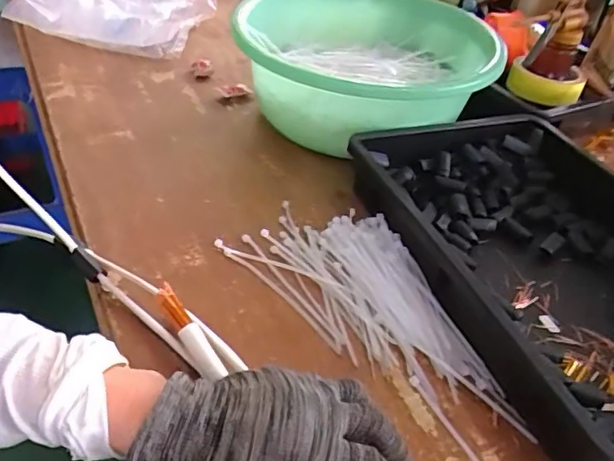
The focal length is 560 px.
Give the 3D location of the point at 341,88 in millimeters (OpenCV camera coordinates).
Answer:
(33, -137, 538)

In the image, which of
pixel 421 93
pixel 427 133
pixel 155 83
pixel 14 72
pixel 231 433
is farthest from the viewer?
pixel 14 72

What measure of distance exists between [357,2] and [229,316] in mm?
502

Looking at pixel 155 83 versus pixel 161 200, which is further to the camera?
pixel 155 83

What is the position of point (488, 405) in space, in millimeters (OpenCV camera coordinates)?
(133, 128, 414)

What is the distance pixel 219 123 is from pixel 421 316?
35.1 centimetres

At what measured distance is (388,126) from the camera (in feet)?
1.92

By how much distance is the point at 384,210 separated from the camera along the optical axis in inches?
20.53

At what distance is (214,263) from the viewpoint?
1.618 ft

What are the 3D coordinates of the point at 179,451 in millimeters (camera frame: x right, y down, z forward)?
(-64, 111, 276)

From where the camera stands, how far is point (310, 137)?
2.080 feet

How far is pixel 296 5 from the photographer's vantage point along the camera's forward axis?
2.443 feet

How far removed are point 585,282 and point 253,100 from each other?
0.44 meters

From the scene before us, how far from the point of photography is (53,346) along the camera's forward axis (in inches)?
12.34

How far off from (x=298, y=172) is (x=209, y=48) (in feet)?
1.08

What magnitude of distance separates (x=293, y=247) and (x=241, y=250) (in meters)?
0.05

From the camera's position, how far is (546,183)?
0.62 metres

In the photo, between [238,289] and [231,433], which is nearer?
[231,433]

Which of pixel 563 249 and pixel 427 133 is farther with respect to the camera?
pixel 427 133

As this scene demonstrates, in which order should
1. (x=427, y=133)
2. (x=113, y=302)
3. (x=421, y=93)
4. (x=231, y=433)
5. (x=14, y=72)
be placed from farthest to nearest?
(x=14, y=72), (x=427, y=133), (x=421, y=93), (x=113, y=302), (x=231, y=433)

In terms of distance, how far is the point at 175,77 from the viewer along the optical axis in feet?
2.48

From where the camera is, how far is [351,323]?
1.493ft

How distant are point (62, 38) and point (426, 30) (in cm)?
52.0
